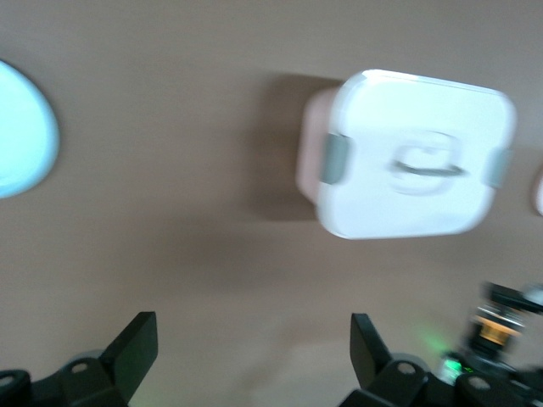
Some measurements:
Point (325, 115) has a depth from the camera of 46.6 centimetres.
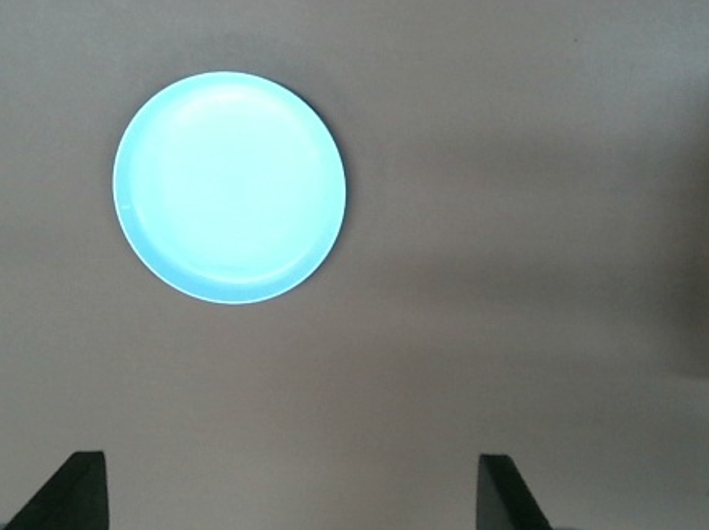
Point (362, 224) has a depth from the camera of 51.6 centimetres.
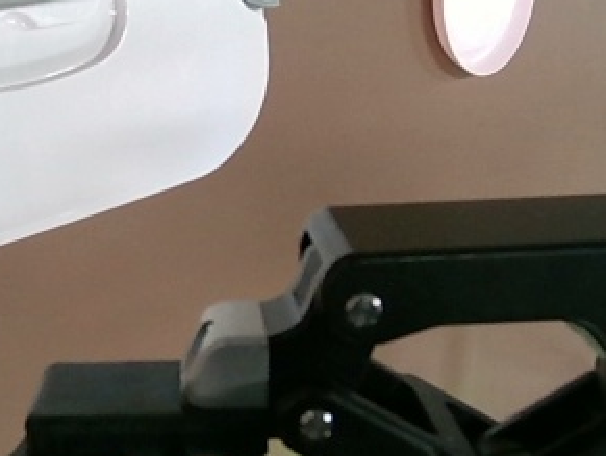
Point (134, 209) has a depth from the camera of 59.9 centimetres.
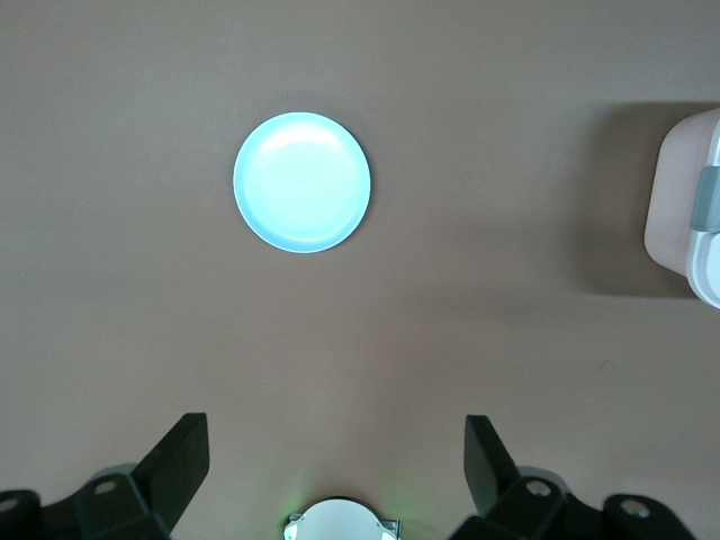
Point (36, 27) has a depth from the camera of 56.8 centimetres.
